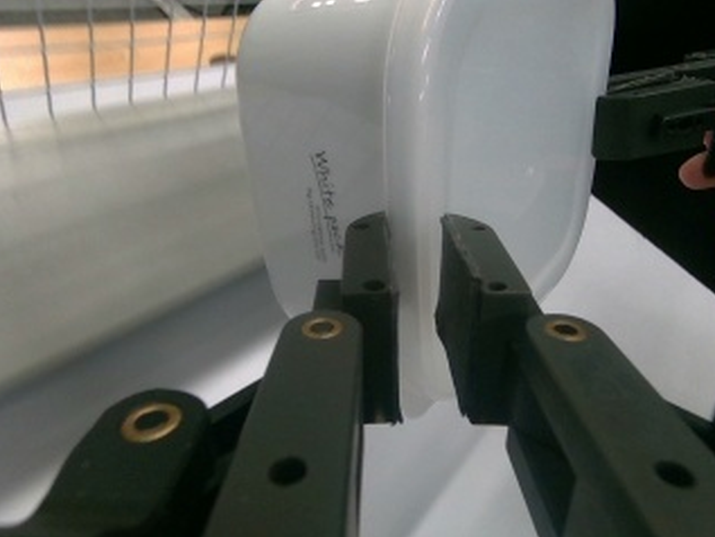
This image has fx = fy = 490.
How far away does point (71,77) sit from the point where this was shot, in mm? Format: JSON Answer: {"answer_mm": 347}
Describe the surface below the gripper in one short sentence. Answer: It is a plain, pale surface that looks white or light grey.
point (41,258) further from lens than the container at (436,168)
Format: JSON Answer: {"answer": true}
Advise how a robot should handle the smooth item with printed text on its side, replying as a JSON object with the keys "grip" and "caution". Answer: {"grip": "Pinch the rim or edge firmly but gently between the jaws", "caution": "The glossy surface may slip, and squeezing too hard could bend it"}
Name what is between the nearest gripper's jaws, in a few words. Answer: the rim of a white container
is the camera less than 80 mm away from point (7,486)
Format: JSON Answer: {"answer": false}
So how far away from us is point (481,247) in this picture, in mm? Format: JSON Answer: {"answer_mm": 97}
